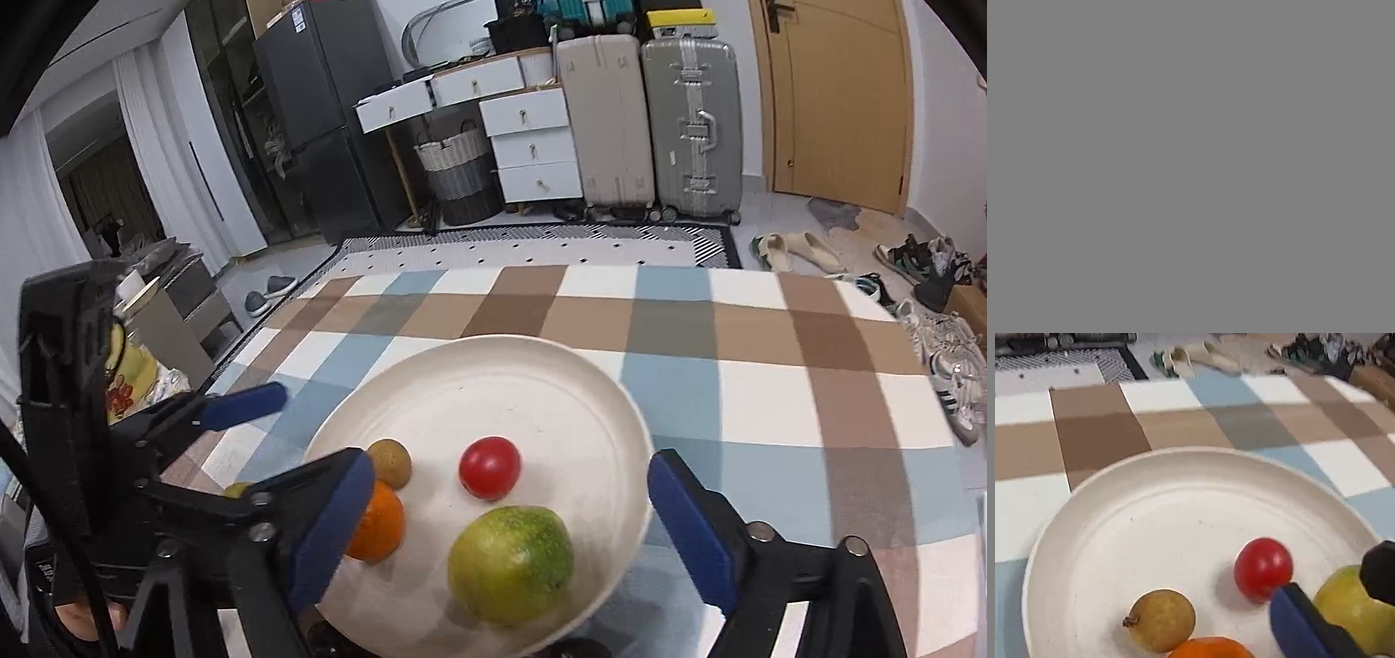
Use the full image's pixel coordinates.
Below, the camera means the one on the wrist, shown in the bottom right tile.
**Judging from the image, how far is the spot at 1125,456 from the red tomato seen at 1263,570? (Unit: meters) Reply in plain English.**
Taking depth into account, the spot at 1125,456 and the red tomato seen at 1263,570 are 0.132m apart.

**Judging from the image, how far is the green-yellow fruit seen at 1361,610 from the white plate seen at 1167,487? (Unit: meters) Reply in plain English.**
Taking depth into account, the green-yellow fruit seen at 1361,610 and the white plate seen at 1167,487 are 0.135m apart.

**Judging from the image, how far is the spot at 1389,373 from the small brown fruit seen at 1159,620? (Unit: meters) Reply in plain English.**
Taking depth into account, the spot at 1389,373 and the small brown fruit seen at 1159,620 are 1.656m apart.

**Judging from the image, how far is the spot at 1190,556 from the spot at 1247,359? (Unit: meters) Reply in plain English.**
Taking depth into account, the spot at 1190,556 and the spot at 1247,359 are 1.524m apart.

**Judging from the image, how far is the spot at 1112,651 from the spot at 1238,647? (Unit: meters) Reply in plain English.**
Taking depth into account, the spot at 1112,651 and the spot at 1238,647 are 0.060m apart.

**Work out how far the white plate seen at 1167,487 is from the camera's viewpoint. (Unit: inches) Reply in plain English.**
The camera is separated from the white plate seen at 1167,487 by 9.1in.

